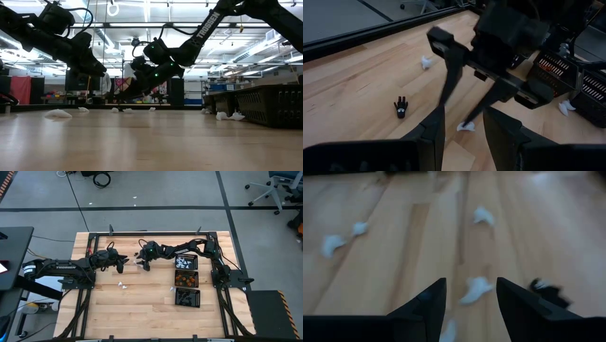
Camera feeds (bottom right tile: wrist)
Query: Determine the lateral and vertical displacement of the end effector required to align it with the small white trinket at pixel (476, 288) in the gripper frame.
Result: right 11 mm and down 30 mm
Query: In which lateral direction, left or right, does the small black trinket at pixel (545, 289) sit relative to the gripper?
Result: right
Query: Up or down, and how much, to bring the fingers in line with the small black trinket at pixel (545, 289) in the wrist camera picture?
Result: down 23 mm
